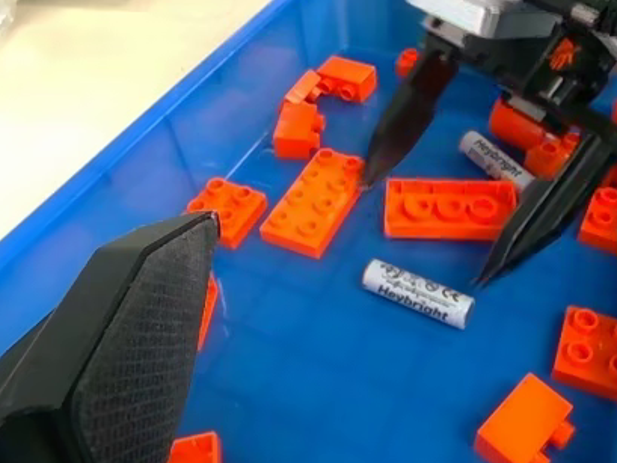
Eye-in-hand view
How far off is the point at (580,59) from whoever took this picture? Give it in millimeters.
Close to 209 millimeters.
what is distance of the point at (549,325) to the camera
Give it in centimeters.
The camera is 22.7 centimeters from the point at (549,325).
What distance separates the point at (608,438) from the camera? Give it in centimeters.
Around 19.8 centimeters.
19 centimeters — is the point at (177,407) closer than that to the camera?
Yes
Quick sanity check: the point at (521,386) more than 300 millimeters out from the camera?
No
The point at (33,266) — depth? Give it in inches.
Estimated at 8.5 inches.
